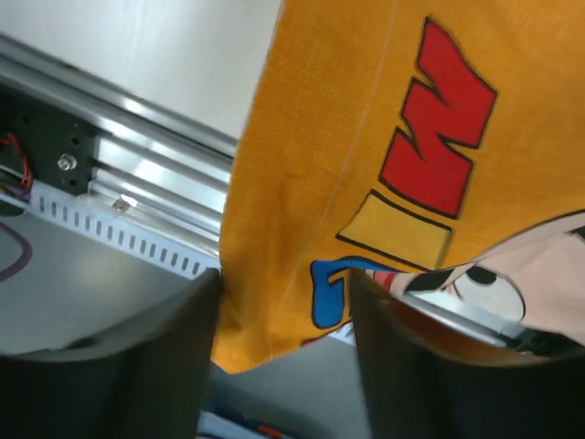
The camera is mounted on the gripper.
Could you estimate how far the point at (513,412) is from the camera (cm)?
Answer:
I'd say 4.5cm.
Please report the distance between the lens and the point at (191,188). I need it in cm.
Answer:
Somewhere near 29.4cm.
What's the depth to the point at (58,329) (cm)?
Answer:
42.9cm from the camera.
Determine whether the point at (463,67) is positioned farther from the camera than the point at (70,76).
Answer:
No
